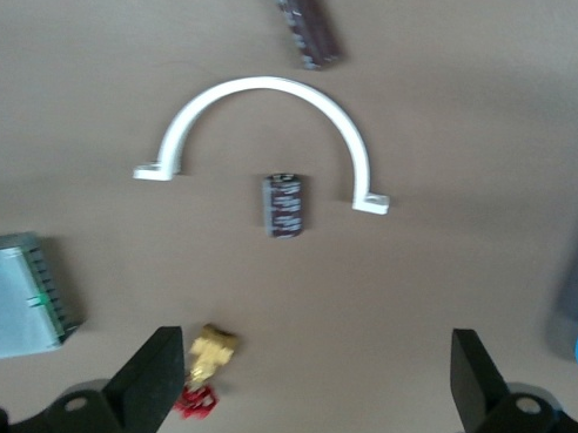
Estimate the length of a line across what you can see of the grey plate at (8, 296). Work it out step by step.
Physical size ≈ 10.4 cm
Edges: (6, 234), (25, 355)
Size in pixels = √((25 - 6)² + (355 - 234)²) = 122 px
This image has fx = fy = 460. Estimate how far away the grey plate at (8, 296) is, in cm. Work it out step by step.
Depth = focal length · physical size / size in pixels = 460 · 10.4 / 122 = 39.2 cm
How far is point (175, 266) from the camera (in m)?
0.403
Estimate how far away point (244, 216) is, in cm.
38.9
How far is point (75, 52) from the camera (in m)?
0.348
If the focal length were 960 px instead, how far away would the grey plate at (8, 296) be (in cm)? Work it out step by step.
Depth = focal length · physical size / size in pixels = 960 · 10.4 / 122 = 81.8 cm
